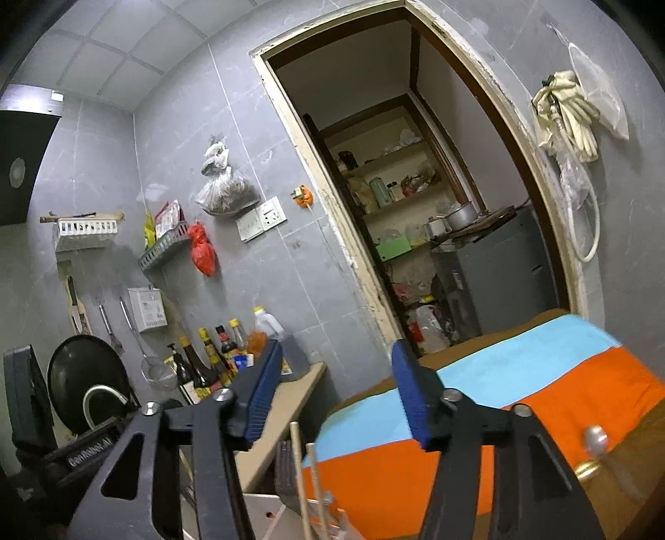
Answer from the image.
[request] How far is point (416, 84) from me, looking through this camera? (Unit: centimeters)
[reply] Around 145.1 cm.
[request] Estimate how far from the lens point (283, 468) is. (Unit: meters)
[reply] Around 0.165 m.
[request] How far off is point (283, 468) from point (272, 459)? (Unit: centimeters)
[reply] Around 31.1 cm.
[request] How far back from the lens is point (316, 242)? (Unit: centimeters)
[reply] Around 76.7 cm.
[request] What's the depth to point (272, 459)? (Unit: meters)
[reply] Around 0.397 m.
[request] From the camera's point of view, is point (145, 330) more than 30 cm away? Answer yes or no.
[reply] Yes.
